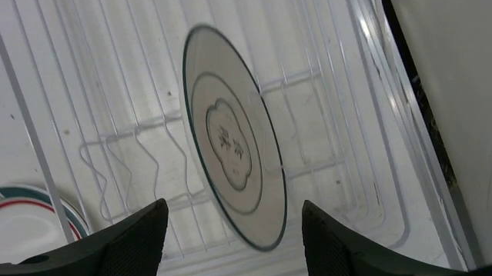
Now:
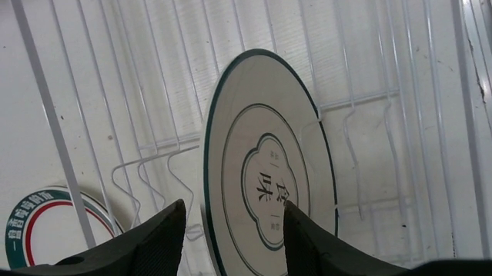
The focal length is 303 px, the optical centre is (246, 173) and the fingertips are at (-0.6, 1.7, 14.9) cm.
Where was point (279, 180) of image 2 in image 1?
[235, 138]
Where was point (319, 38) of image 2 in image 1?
[254, 35]
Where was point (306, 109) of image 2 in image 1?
[249, 83]
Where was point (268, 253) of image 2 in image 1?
[235, 192]
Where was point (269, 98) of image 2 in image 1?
[218, 70]
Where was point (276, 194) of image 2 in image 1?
[233, 147]
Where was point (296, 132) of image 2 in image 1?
[242, 102]
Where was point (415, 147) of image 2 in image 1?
[338, 115]
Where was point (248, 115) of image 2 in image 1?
[204, 81]
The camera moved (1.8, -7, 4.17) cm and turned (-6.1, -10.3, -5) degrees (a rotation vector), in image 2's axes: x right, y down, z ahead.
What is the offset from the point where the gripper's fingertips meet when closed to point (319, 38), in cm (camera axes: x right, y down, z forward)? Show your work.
Same point in image 1: (254, 35)
Lens distortion: small
With the camera's turn undone = (254, 35) rotated by (6.1, 10.3, 5) degrees = (326, -7)
Disparity in y = -7 − 38 = -45 px
Pixels from centre = -7 − 173 = -180 px
Depth = (focal length × move down − pixels from centre × move ahead) ÷ disparity = (303 × (-7) − (-180) × 4.17) ÷ (-45) = (-2121 − (-750.6)) ÷ (-45) = -1370.4 ÷ (-45) = 30.5 cm
Right of the camera ≈ 7.4 cm
Down from the camera ≈ -13.7 cm
From the fingertips = (right, down, depth) − fingertips = (7.4, -13.7, 30.5) − (-0.6, 1.7, 14.9) = (8.0, -15.4, 15.6) cm
If I closed now, would that point be between the fingertips? no
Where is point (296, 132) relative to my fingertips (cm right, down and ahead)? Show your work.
Same point in image 1: (242, 102)
Lens distortion: small
With the camera's turn undone = (242, 102) rotated by (6.1, 10.3, 5) degrees = (306, 68)
Disparity in y = 68 − 132 = -64 px
Pixels from centre = 68 − 173 = -105 px
Depth = (focal length × move down − pixels from centre × move ahead) ÷ disparity = (303 × (-7) − (-105) × 4.17) ÷ (-64) = (-2121 − (-437.85)) ÷ (-64) = -1683.15 ÷ (-64) = 26.3 cm
Right of the camera = (x − centre x) × depth ÷ focal length = (296 − 246) × 26.3 ÷ 303 = 4.3 cm
Down from the camera = (y − centre y) × depth ÷ focal length = (132 − 173) × 26.3 ÷ 303 = -3.6 cm
From the fingertips = (right, down, depth) − fingertips = (4.3, -3.6, 26.3) − (-0.6, 1.7, 14.9) = (4.9, -5.3, 11.4) cm
If I closed now, would that point be between the fingertips? no
